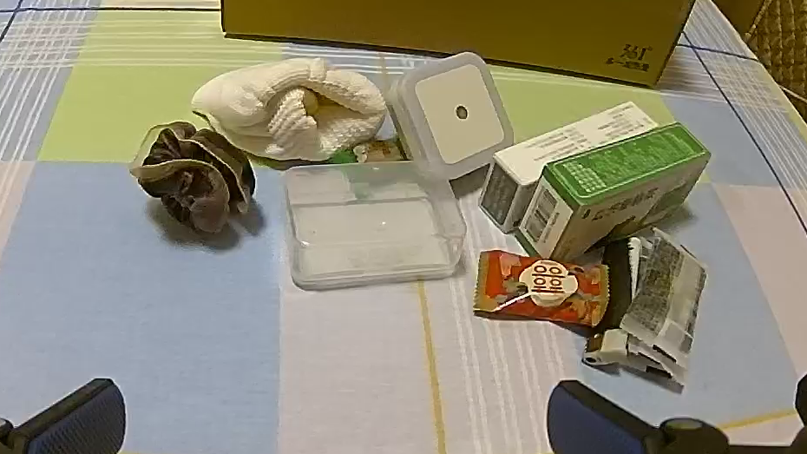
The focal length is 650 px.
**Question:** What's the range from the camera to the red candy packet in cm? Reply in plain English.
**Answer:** From where the picture was taken, the red candy packet is about 31.2cm away.

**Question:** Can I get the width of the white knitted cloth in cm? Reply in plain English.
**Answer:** To fit around the white knitted cloth, the fingers should spread 5.5cm.

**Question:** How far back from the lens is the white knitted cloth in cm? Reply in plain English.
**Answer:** The camera sees the white knitted cloth at a depth of 33.6cm.

